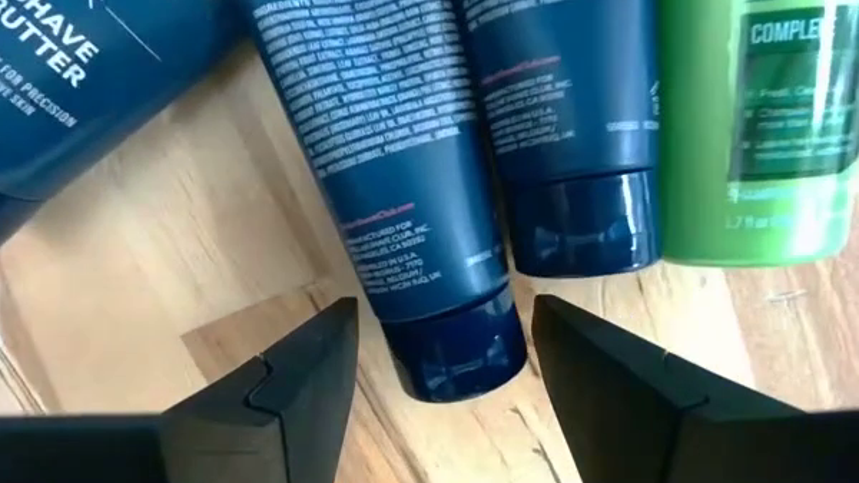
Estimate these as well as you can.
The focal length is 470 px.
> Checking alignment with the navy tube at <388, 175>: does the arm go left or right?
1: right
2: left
2
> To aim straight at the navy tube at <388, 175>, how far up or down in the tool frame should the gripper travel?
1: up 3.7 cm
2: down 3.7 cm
1
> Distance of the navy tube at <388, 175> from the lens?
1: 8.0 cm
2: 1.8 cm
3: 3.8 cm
1
